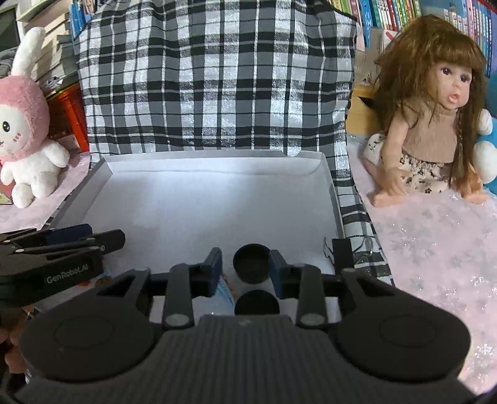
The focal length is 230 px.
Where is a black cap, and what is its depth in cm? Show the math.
Pixel: (251, 263)
Opposite edges: (250, 284), (252, 243)
Apparent size = √((252 − 250)² + (284 − 243)²) = 41 px
Actual size ≈ 3.5 cm
Depth = focal length × actual size ÷ apparent size = 230 × 3.5 ÷ 41 = 19.6 cm
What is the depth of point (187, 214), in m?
0.240
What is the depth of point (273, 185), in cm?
26.1
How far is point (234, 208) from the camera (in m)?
0.242
